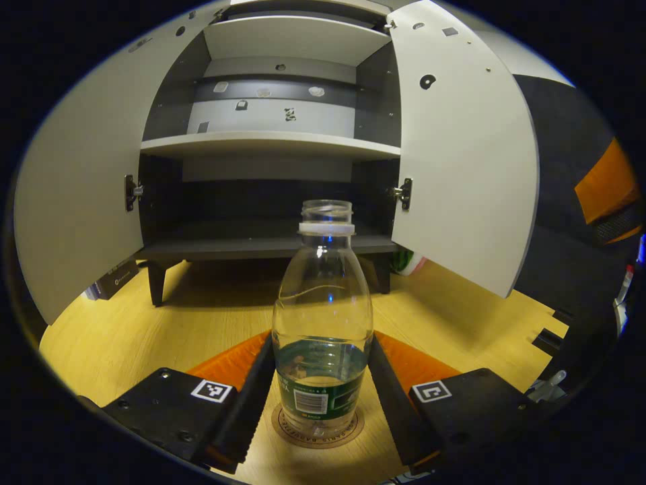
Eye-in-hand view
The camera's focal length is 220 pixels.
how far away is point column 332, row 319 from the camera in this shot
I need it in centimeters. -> 10
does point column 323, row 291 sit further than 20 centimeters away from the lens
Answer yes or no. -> no
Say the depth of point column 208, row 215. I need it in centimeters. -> 50
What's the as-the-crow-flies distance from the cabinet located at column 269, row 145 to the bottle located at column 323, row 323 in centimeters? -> 33
